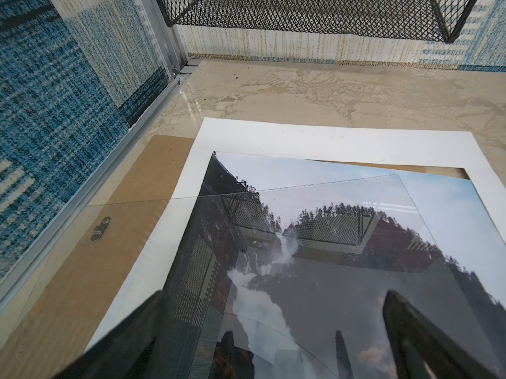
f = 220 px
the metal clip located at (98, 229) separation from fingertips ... 18.7cm
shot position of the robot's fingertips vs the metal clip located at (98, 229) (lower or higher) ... lower
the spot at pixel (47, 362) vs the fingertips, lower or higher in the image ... lower
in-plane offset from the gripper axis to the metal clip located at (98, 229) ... left: 15.7cm, down: 3.7cm
